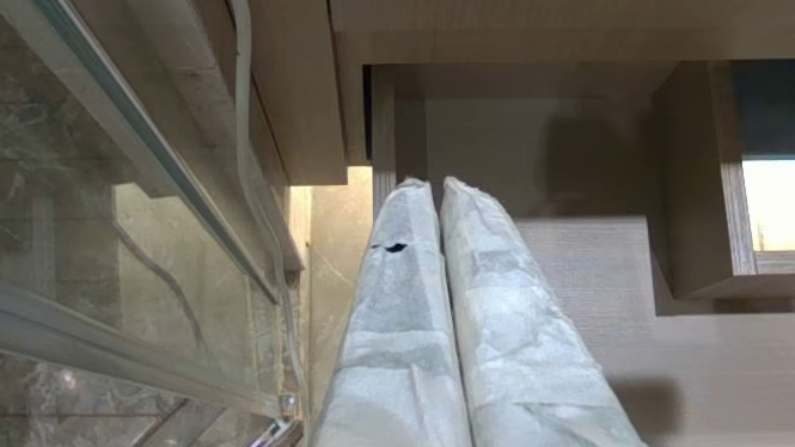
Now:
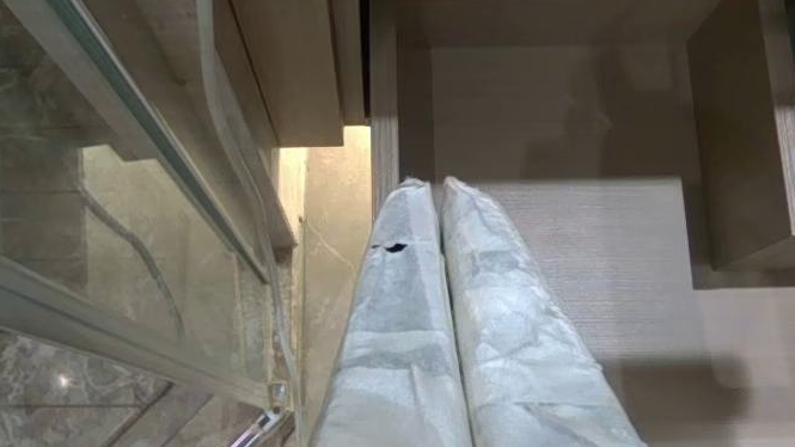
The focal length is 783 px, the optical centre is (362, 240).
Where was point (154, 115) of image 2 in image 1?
[190, 179]
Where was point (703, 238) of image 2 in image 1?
[665, 270]
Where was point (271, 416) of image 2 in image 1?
[282, 425]
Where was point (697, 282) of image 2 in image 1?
[659, 310]
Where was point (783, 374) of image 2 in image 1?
[733, 391]
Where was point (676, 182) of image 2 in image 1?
[641, 220]
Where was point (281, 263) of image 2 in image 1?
[290, 285]
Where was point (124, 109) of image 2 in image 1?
[168, 178]
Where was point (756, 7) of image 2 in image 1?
[706, 71]
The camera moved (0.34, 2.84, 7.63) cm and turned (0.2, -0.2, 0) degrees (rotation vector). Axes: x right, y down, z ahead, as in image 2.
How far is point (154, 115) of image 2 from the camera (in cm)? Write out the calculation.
Match in image 1: (190, 179)
Lens distortion: small
Without the rotation = (190, 179) rotated by (-0.2, 0.2, 0) degrees = (193, 182)
Disparity in y = 182 - 115 = 67 px
Pixels from centre = 182 - 240 = -58 px
Depth = (focal length × move down - pixels from centre × move ahead) / disparity = (783 × 2.84 - (-58) × 7.63) / 67 = (2223.72 - (-442.54)) / 67 = 2666.26 / 67 = 39.8 cm
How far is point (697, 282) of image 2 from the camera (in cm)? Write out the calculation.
Match in image 1: (659, 310)
Lens distortion: small
Without the rotation = (659, 310) rotated by (-0.2, 0.2, 0) degrees = (662, 313)
Disparity in x = 662 - 697 = -35 px
Pixels from centre = 662 - 362 = 300 px
Depth = (focal length × move right - pixels from centre × move ahead) / disparity = (783 × 0.34 - 300 × 7.63) / (-35) = (266.22 - 2289) / (-35) = -2022.78 / (-35) = 57.8 cm
